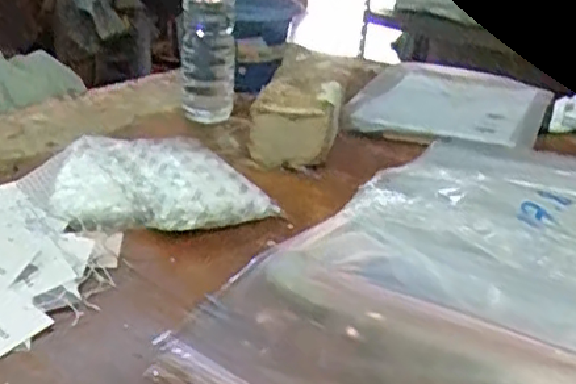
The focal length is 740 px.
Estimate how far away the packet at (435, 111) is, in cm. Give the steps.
Edges: (354, 95), (545, 115)
True size ≈ 29.8 cm
Apparent size = √((545 − 354)² + (115 − 95)²) = 192 px
Distance = focal length × true size ÷ apparent size = 740 × 29.8 ÷ 192 = 114.9 cm
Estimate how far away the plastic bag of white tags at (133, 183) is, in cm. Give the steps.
Edges: (17, 183), (261, 188)
True size ≈ 28.5 cm
Apparent size = √((261 − 17)² + (188 − 183)²) = 244 px
Distance = focal length × true size ÷ apparent size = 740 × 28.5 ÷ 244 = 86.4 cm
